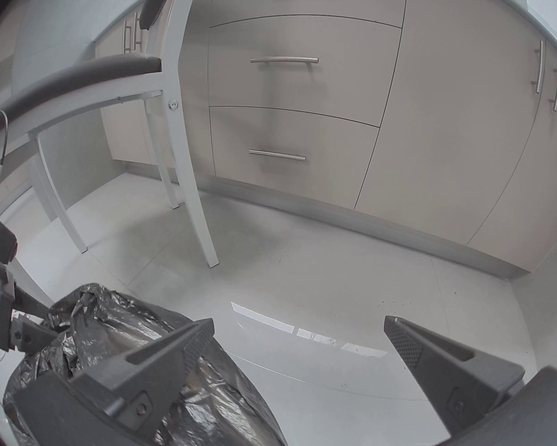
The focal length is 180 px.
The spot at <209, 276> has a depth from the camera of 41 cm.
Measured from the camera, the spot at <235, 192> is 68 cm away.
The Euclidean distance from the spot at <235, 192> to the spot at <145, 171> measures 59 cm.
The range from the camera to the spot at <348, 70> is 29 cm.
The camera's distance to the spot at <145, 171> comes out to 83 cm.
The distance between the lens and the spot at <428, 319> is 32 cm.
